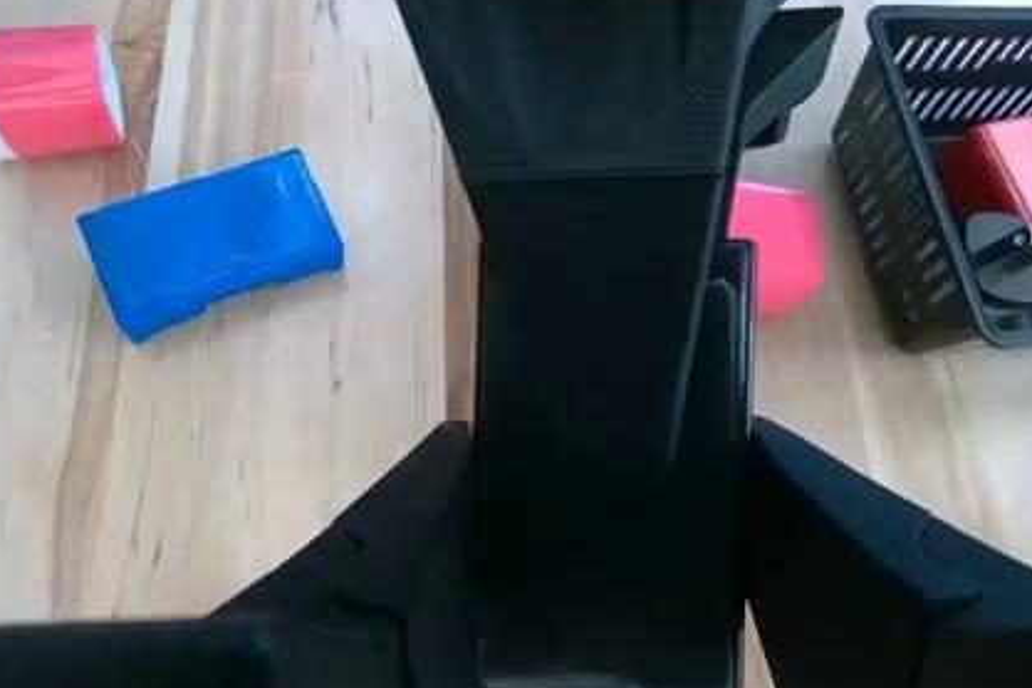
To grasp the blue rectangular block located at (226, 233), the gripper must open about 3.3 centimeters.
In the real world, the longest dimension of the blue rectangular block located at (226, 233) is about 6.1 centimeters.
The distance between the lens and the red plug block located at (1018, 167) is 26.9 centimeters.
